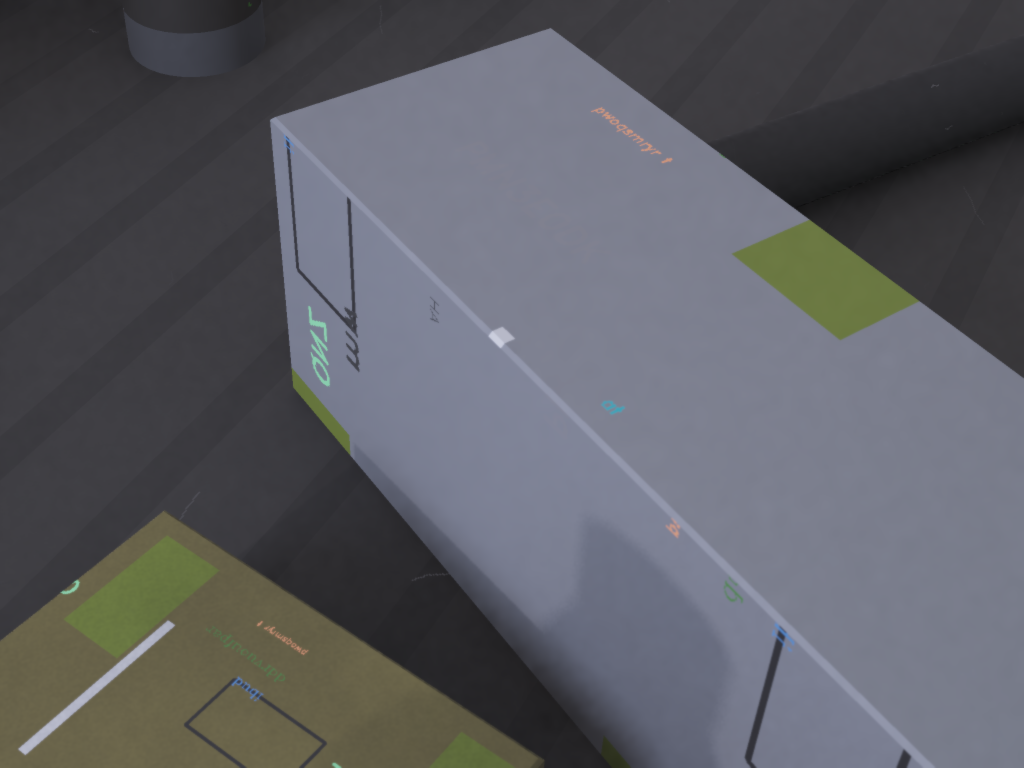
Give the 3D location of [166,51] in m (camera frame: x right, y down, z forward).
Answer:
(-0.104, -0.101, 0.441)

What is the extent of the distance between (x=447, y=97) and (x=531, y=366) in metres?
0.084

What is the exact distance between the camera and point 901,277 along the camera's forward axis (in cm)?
38.8

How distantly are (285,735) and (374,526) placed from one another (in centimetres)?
7.8

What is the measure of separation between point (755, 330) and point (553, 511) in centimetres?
4.7

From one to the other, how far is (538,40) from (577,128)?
0.035m

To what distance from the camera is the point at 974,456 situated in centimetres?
23.2

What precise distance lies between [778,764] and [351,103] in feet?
0.517

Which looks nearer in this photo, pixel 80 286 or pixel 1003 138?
pixel 80 286

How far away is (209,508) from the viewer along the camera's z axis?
319mm

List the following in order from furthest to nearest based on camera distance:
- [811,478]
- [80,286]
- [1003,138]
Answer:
[1003,138] > [80,286] > [811,478]

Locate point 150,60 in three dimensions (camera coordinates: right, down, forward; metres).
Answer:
(-0.111, -0.099, 0.446)

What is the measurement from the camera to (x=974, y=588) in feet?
0.697

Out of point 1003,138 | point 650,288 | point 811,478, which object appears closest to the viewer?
point 811,478

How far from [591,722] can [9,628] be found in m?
0.119

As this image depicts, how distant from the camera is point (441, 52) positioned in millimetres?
463

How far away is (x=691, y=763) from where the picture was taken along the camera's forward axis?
24.7 cm

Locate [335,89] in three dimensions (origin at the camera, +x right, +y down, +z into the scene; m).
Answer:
(-0.054, -0.090, 0.445)

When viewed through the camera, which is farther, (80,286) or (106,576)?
(80,286)

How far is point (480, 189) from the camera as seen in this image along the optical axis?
0.918 feet

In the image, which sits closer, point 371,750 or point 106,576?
point 371,750

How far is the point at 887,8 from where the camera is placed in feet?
1.625

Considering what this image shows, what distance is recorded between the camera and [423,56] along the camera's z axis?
461 mm
